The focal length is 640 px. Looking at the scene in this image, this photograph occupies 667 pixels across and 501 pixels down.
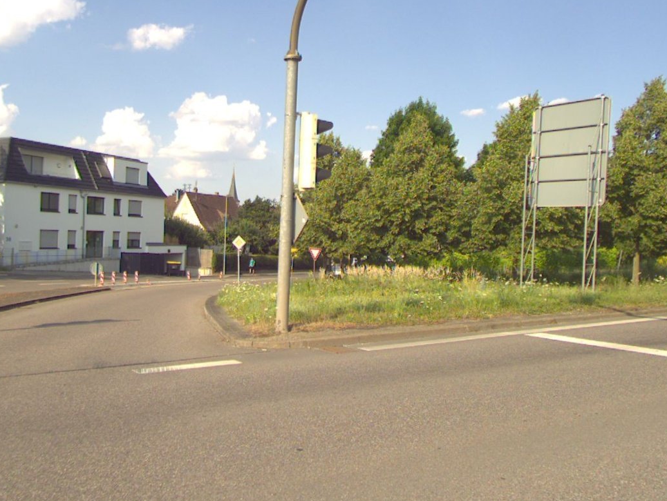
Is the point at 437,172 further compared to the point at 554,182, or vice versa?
the point at 437,172

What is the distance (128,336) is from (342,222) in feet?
101

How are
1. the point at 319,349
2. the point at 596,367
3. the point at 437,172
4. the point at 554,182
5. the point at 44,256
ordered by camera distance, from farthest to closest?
the point at 44,256 → the point at 437,172 → the point at 554,182 → the point at 319,349 → the point at 596,367

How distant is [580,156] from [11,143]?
42.8 m

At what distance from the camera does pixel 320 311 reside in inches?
469

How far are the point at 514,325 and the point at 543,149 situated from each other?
889cm

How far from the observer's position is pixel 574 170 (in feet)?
62.1

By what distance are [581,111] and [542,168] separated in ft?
5.93

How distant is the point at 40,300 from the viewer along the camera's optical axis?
797 inches

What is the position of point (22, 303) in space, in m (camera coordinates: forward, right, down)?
(18.20, -9.38, 1.54)

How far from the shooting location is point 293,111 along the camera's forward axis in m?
9.93

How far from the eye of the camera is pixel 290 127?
9.91 m

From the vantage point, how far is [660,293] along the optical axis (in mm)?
17666

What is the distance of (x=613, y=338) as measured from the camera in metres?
11.0

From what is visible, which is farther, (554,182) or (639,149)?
(639,149)

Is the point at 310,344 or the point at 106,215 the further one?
the point at 106,215

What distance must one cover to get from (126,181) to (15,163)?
12.5 meters

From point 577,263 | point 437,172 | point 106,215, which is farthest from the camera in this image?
point 106,215

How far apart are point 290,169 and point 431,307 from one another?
4.07 metres

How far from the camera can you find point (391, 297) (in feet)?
50.7

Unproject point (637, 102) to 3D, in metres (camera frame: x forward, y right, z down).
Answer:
(33.79, 14.72, -6.97)

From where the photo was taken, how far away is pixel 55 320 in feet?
43.9

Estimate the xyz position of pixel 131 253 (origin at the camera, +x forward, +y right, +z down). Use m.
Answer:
(54.67, -17.94, 0.24)
